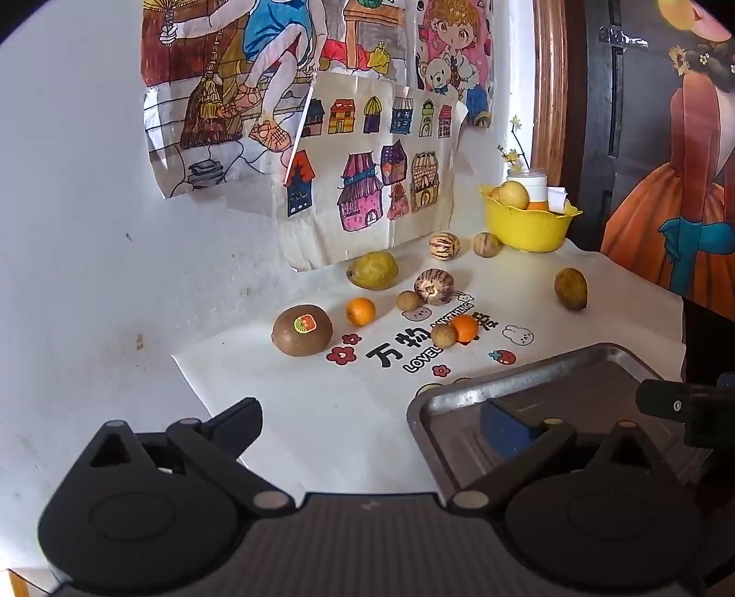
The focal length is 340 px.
Q1. How far off is the surface at (443,88) from whoever took this picture? Use a full sentence.
A1. The distance between the lens and the surface at (443,88) is 482 mm.

Q2. Looking from the camera, how much further away is the surface at (426,59) than the surface at (598,415)? Use a full sentence.
A2. The range offset of the surface at (426,59) beyond the surface at (598,415) is 152 mm.

Q3. Work out which of the surface at (230,205) and the surface at (169,123) is closer to the camera. Use a full sentence.
A3. When the surface at (230,205) and the surface at (169,123) are compared by distance to the camera, the closer is the surface at (169,123).

Q4. So how far away from us is the surface at (579,222) in this picture? Use a full sentence.
A4. The camera sees the surface at (579,222) at a depth of 821 mm.

